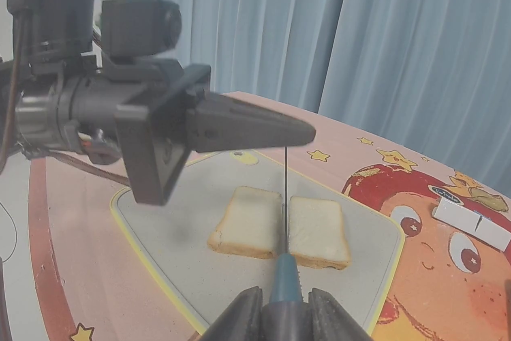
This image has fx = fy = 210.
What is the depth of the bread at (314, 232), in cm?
18.0
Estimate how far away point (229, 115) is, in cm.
11.1
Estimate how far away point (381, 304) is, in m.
0.136
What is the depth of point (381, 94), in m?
0.854
